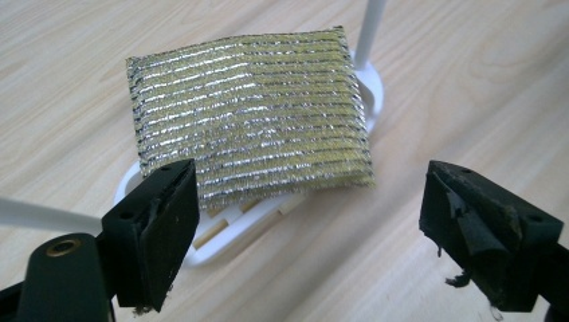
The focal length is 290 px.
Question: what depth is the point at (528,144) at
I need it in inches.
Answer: 7.0 inches

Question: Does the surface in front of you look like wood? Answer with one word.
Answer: Yes

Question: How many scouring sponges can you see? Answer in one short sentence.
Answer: I can see one scouring sponge.

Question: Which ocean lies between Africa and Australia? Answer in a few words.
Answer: The Indian Ocean

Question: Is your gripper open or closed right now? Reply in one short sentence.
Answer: My gripper is open.

